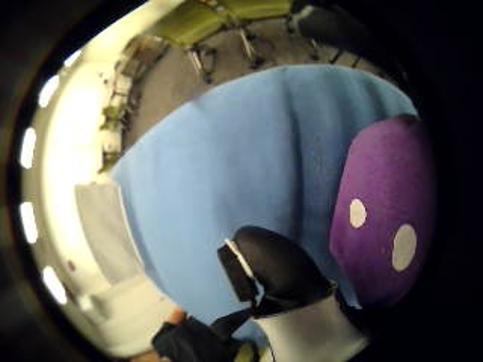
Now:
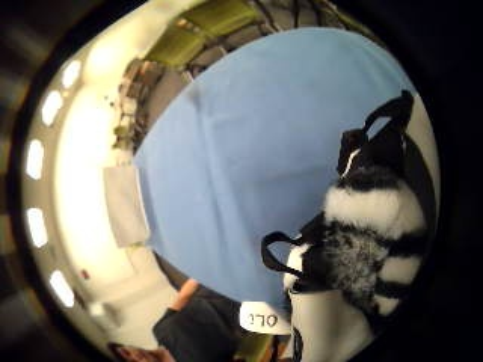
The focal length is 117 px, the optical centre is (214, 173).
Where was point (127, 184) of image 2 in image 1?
[108, 211]
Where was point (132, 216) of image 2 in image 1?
[118, 249]
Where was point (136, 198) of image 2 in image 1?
[121, 227]
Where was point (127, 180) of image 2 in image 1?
[108, 205]
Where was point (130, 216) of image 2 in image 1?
[116, 250]
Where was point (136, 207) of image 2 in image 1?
[122, 238]
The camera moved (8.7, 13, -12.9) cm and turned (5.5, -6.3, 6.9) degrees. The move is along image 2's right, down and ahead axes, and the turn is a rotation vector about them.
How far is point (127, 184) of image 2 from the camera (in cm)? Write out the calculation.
Same point in image 1: (108, 211)
Lens distortion: too large to triangulate
Depth by eye ≈ 41.1 cm
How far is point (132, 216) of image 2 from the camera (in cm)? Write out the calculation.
Same point in image 1: (118, 249)
Lens distortion: too large to triangulate
Depth by eye ≈ 39.0 cm
